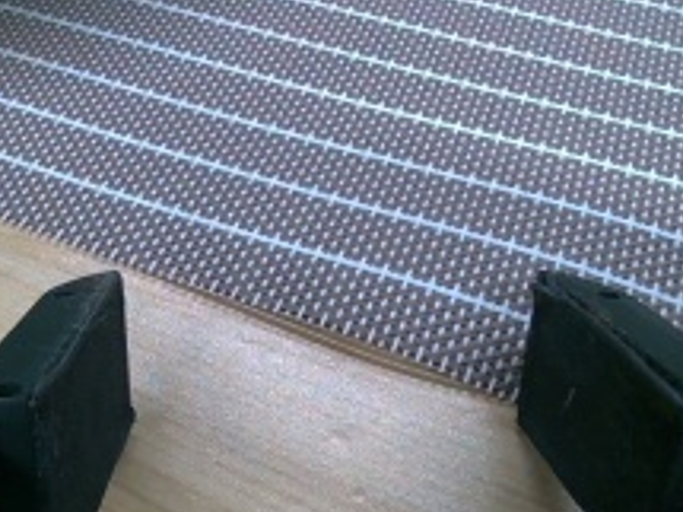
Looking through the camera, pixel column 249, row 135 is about 136 millimeters away.
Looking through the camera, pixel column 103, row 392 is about 82 millimeters away.
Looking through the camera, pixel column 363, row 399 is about 108 millimeters away.
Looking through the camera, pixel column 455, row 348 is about 113 millimeters away.
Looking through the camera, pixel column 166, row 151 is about 133 millimeters away.
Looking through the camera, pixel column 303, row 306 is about 116 millimeters away.
